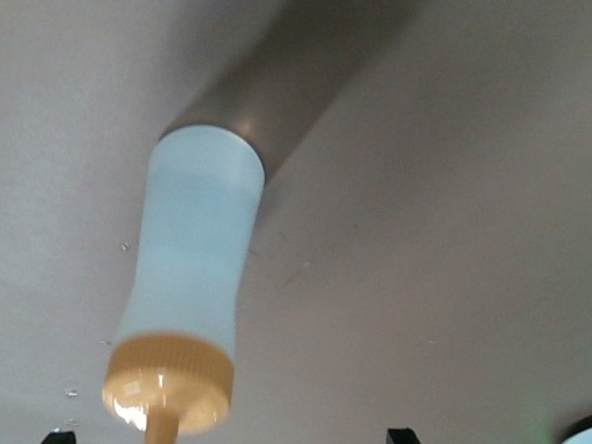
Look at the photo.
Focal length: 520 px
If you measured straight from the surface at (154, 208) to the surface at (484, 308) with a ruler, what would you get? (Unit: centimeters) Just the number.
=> 27.8
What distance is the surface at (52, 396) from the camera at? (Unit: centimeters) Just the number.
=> 52.5
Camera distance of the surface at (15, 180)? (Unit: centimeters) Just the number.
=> 32.9
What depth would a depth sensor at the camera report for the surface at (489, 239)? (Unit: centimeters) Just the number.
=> 36.8
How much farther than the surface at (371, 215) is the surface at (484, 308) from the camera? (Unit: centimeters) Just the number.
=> 6.8
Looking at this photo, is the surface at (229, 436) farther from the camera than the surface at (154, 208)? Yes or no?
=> Yes
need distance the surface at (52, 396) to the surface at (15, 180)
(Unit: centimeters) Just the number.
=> 29.6
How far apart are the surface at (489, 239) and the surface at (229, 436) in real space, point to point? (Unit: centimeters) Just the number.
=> 38.4
